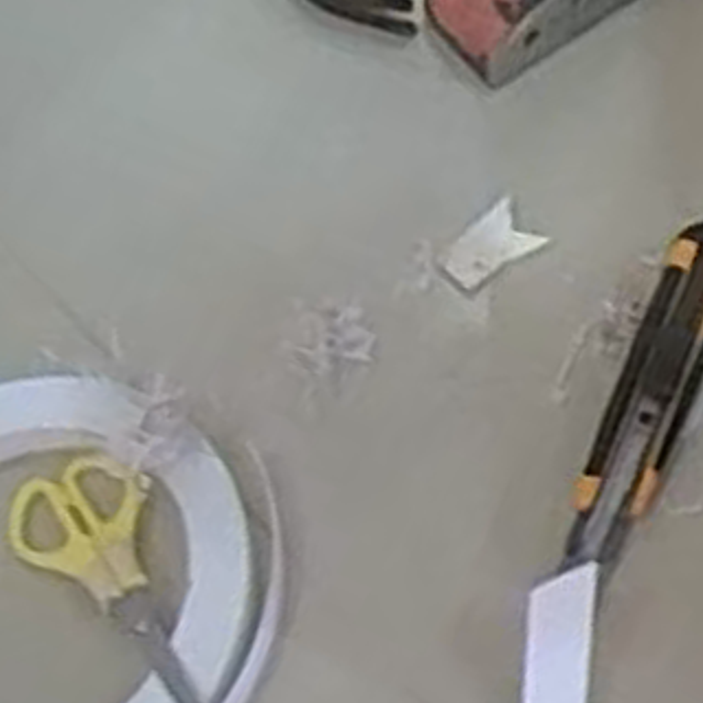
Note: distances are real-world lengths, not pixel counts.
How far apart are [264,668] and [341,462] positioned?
88 millimetres

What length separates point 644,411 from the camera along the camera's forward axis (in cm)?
59.0

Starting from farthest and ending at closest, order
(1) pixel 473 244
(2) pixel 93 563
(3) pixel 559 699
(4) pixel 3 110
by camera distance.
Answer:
1. (4) pixel 3 110
2. (1) pixel 473 244
3. (2) pixel 93 563
4. (3) pixel 559 699

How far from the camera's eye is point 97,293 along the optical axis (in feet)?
2.14

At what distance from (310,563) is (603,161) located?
0.21 meters

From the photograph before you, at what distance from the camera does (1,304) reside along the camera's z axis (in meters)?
0.67

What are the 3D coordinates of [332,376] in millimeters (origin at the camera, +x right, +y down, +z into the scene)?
(-7, 10, 619)

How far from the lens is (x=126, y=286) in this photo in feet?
2.13

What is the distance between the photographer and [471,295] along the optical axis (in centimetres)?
63.2

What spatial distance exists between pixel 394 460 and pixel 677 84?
0.692ft

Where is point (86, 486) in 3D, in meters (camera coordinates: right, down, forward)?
(-0.102, 0.053, 0.604)

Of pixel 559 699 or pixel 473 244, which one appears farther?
pixel 473 244

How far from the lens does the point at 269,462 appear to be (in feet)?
1.98

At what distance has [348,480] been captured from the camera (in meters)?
0.60

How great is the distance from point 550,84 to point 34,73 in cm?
23.2

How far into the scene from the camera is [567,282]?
63.2cm

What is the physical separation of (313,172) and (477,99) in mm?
77

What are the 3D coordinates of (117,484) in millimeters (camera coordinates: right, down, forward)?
(-89, 51, 596)

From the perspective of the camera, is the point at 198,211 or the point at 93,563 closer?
the point at 93,563

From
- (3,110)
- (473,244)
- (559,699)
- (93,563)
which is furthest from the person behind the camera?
(3,110)

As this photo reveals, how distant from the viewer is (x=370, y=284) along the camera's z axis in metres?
0.63

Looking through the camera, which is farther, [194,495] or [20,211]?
[20,211]

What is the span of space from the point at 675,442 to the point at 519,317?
0.09 m
